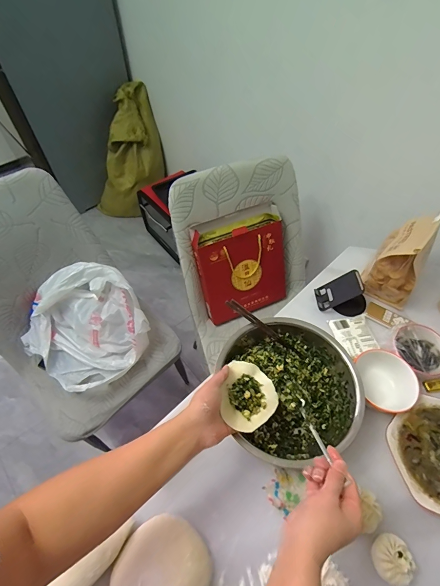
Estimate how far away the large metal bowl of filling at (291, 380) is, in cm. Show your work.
Edges: (288, 317), (288, 468)
Real size: about 29.5 cm
Size in the image = 468 - 317 = 151 px
Focal length: about 310 px
Depth = focal length * real size / size in the image = 310 * 29.5 / 151 = 60.6 cm
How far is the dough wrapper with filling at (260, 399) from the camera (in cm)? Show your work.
Edges: (249, 362), (249, 433)
Real size: about 11.6 cm
Size in the image = 433 - 362 = 71 px
Depth = focal length * real size / size in the image = 310 * 11.6 / 71 = 50.6 cm
